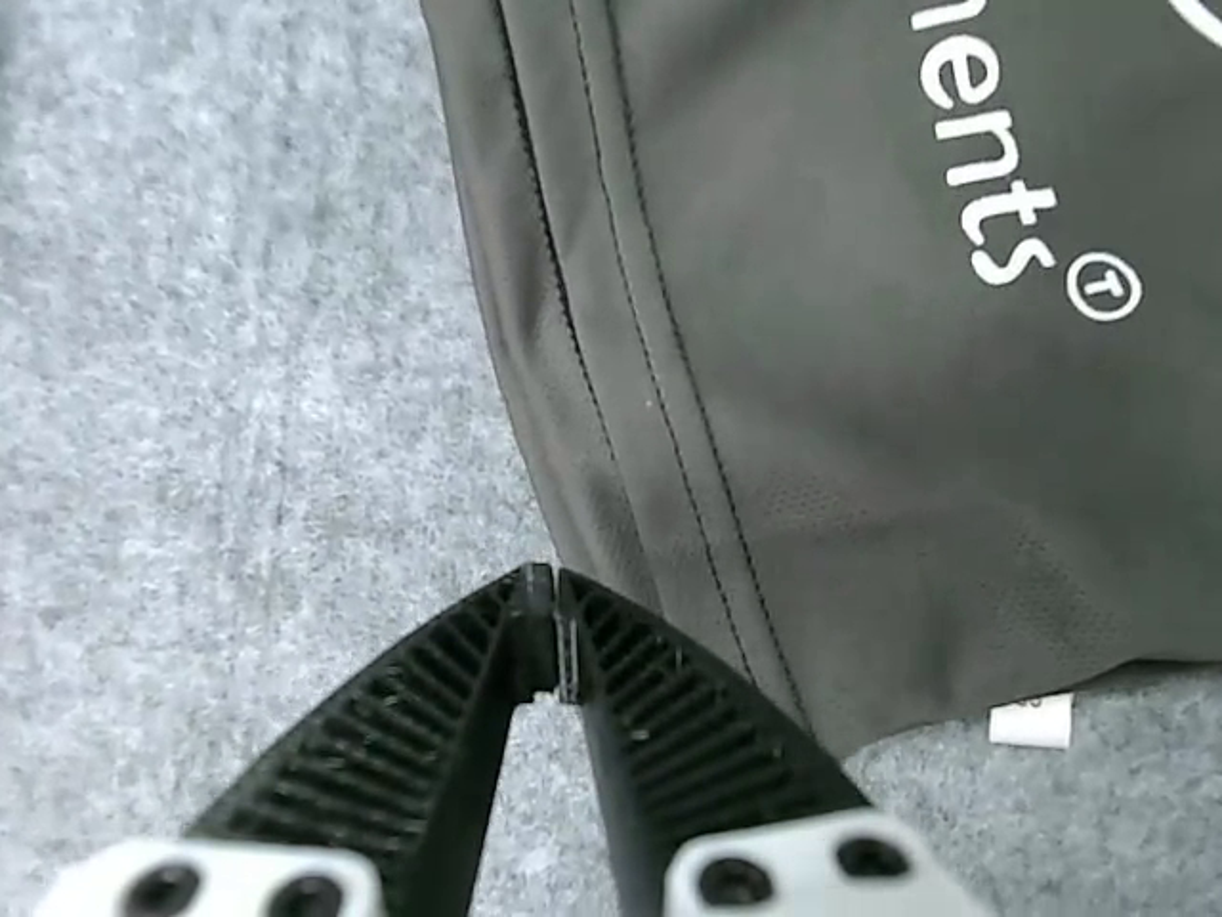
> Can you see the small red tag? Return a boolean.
False
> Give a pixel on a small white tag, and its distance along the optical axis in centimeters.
[1035, 719], 15.4 centimetres
